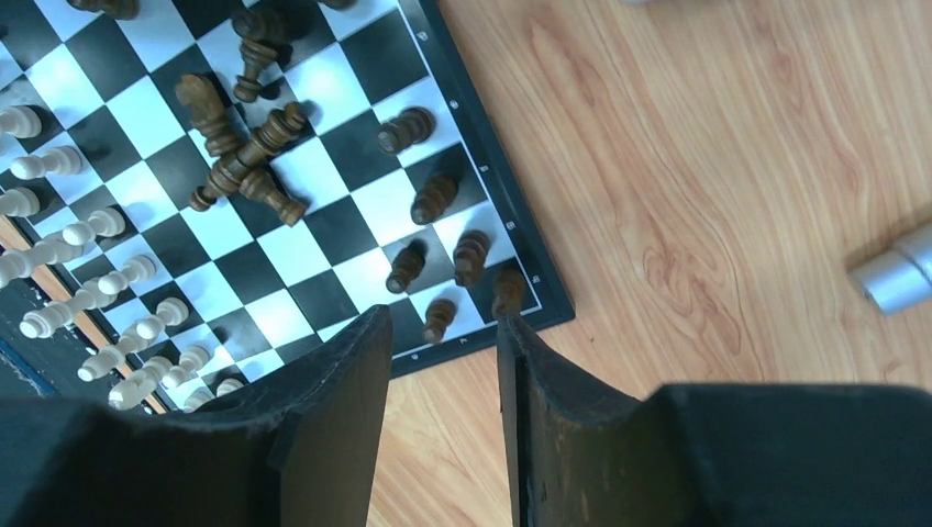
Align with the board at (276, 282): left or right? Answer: left
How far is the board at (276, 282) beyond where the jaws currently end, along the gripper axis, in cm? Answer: approx. 7.9 cm
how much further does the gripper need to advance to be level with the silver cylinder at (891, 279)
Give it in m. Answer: approx. 0.048 m
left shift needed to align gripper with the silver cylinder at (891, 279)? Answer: no
